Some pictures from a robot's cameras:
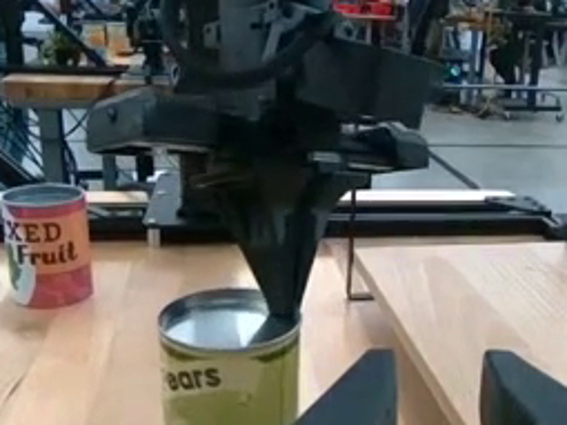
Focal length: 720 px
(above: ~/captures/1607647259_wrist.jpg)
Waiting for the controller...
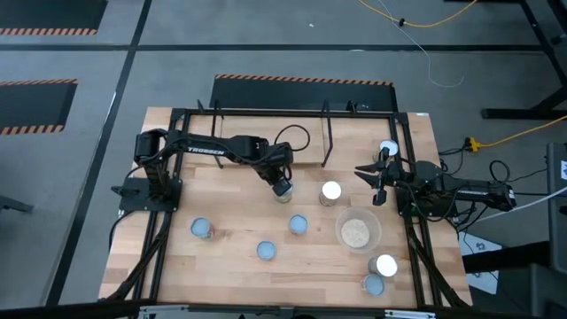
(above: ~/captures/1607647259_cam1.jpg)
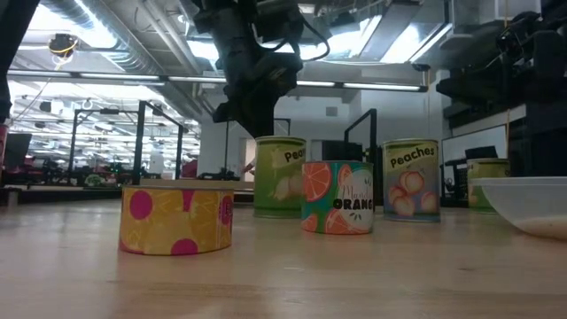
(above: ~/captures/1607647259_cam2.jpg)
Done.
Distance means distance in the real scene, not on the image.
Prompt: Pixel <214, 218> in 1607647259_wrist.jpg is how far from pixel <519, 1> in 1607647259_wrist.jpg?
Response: My estimate is 169.4 inches.

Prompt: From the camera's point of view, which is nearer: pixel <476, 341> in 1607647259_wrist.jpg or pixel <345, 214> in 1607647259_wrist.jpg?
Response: Pixel <476, 341> in 1607647259_wrist.jpg is closer to the camera.

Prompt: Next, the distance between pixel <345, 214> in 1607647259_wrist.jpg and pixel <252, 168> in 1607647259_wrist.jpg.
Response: Approximately 18.5 inches.

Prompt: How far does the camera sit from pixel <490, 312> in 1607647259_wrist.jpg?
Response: Roughly 18.5 inches.

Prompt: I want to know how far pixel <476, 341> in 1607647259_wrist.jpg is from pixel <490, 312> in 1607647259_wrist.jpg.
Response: I'd say 1.8 inches.

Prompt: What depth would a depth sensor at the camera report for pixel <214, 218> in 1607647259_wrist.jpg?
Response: It's roughly 29.6 inches from the lens.

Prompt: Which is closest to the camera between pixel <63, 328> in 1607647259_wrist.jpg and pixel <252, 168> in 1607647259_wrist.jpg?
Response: Pixel <252, 168> in 1607647259_wrist.jpg is closer.

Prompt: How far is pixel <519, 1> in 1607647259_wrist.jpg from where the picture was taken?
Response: Maybe 178.1 inches.

